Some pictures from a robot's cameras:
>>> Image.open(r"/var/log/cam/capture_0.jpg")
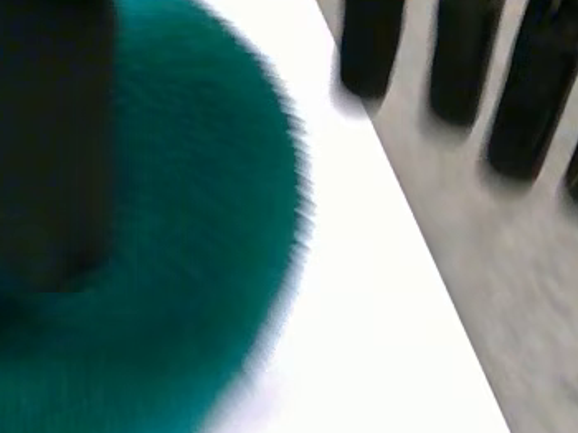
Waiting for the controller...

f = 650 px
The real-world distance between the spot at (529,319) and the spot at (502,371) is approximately 5.2 centimetres.
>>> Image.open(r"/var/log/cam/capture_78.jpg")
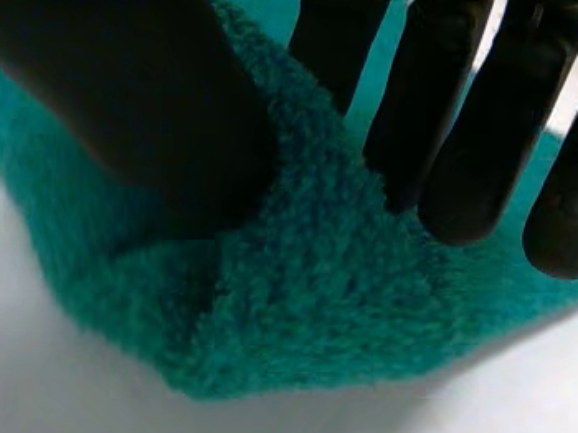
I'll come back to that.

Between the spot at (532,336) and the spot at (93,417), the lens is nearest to the spot at (93,417).
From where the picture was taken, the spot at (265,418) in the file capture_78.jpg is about 13.3 centimetres away.
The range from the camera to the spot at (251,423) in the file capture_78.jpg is 13.1 centimetres.
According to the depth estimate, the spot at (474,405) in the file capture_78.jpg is 16.7 centimetres from the camera.
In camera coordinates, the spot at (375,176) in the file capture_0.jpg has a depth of 59.5 centimetres.
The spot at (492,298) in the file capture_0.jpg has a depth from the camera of 56.5 centimetres.
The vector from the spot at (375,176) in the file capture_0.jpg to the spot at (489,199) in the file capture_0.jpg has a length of 10.6 centimetres.
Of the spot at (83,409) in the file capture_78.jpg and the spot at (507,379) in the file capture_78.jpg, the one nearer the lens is the spot at (83,409) in the file capture_78.jpg.
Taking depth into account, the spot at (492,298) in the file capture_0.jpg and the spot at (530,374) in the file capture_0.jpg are 7.4 centimetres apart.
